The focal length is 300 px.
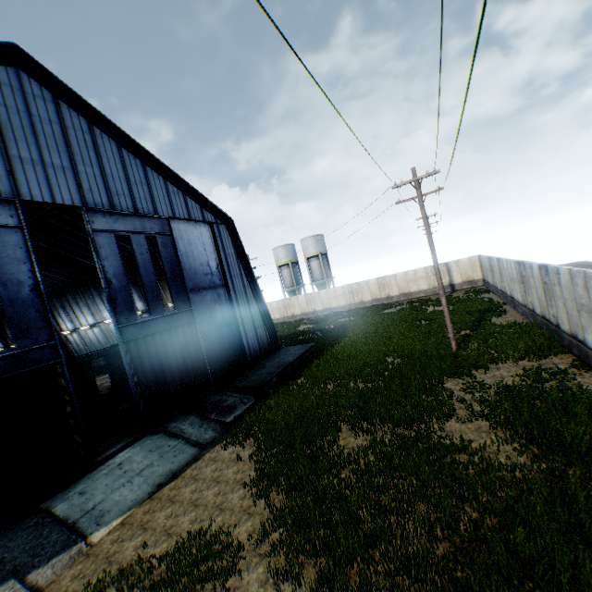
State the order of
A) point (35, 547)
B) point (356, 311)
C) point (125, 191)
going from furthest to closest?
point (356, 311), point (125, 191), point (35, 547)

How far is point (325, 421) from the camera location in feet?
38.2

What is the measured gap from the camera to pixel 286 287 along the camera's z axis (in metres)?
53.1

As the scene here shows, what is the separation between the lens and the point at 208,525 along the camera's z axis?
776 cm

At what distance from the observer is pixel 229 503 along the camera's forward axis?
8.55 m

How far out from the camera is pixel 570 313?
455 inches

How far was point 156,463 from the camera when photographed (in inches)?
446

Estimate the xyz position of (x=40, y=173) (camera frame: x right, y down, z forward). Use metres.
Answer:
(-10.35, -4.96, 11.98)

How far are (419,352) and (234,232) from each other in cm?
1541

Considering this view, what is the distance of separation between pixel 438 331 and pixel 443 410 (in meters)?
10.5

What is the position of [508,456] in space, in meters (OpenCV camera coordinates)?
(5.43, 4.10, 7.57)

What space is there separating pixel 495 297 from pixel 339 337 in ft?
50.0

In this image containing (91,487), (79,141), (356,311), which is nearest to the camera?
(91,487)

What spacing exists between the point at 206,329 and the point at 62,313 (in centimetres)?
2762

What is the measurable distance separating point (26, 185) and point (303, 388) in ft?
48.8

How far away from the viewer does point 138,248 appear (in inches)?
593

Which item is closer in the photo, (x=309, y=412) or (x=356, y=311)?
(x=309, y=412)

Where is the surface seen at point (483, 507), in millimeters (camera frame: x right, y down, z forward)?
(3846, 4340, 6078)

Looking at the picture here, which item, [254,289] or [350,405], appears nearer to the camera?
[350,405]

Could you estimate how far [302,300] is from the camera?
45.2 meters

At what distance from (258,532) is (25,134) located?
53.6 feet

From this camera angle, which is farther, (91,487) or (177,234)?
(177,234)

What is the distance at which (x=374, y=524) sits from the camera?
19.9 ft
